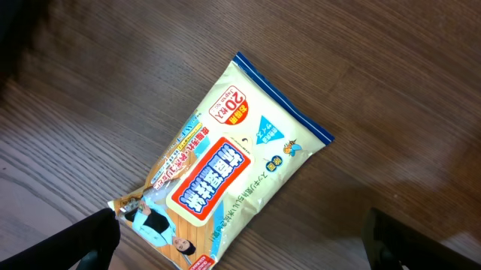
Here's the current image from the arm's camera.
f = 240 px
- What forward distance along the gripper's axis separates the fingertips from the packet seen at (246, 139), in millimeters? No need to be exact. Reply in plain English.
- 156 mm more.
- how far left or right do the fingers have to go to be in line with the packet
I need it in millimeters. No need to be exact. Reply in plain English.
- Something like 6 mm right.
